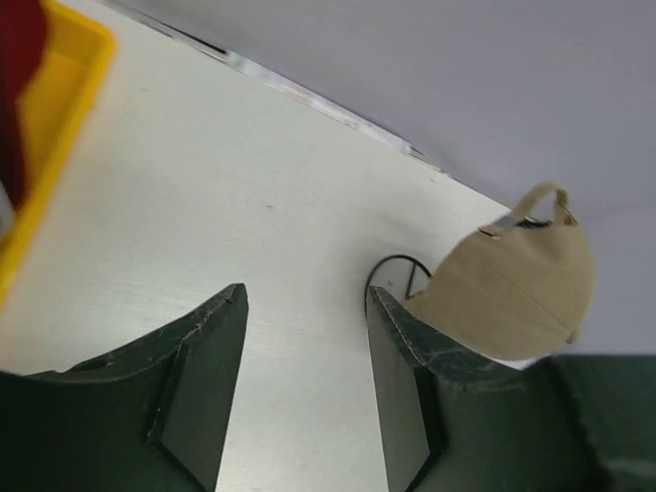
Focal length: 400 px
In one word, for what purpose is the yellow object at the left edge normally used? Storage
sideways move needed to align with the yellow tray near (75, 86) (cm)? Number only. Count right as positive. -24.6
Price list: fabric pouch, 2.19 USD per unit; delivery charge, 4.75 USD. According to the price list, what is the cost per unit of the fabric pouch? The fabric pouch costs 2.19 USD per unit.
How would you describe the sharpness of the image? Somewhat soft and slightly blurred
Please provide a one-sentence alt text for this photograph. A gripper's two dark fingers extend over a white surface with a beige fabric item at the right and a yellow container at the left edge.
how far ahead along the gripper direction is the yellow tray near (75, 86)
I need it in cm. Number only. 30.1
